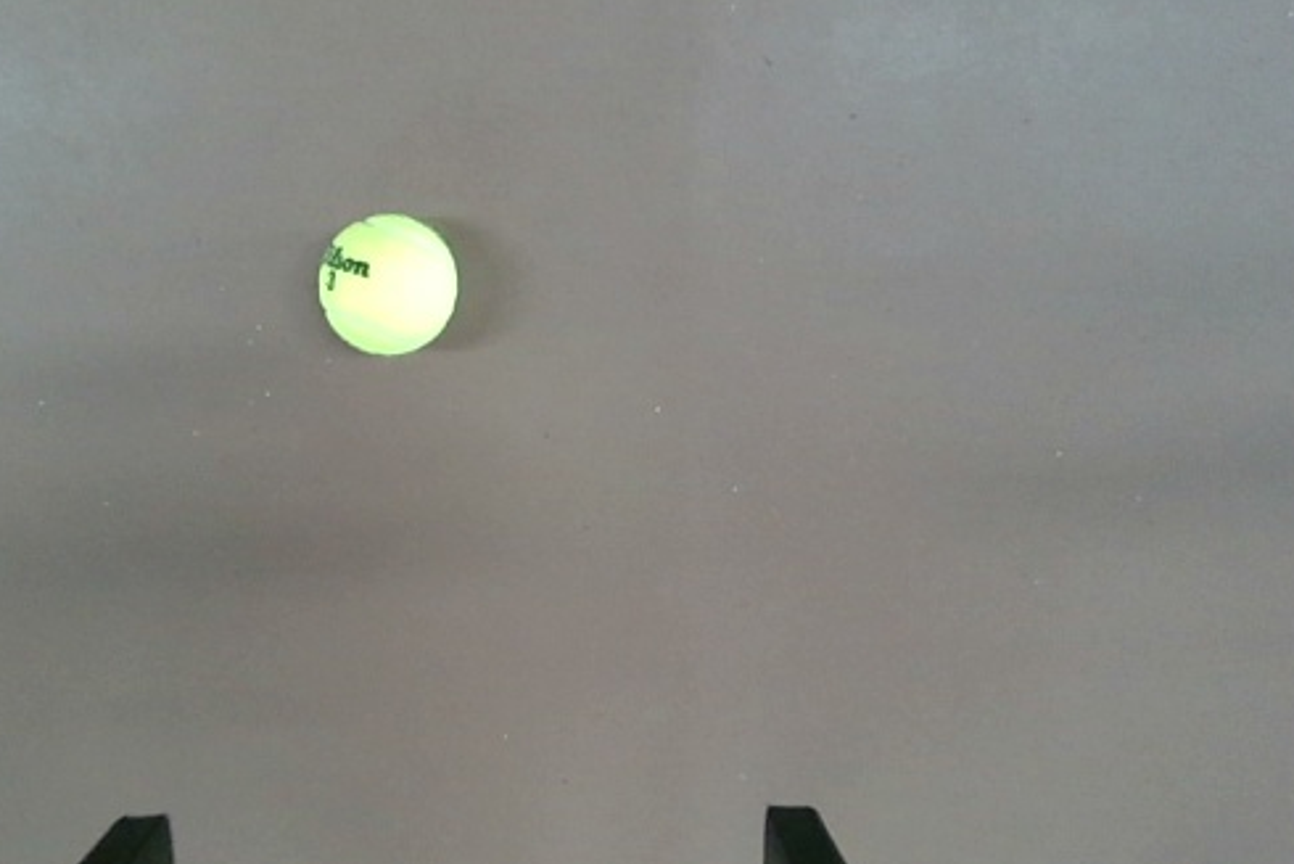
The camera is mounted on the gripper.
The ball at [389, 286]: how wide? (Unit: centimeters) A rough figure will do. 7
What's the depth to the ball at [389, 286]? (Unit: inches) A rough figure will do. 19
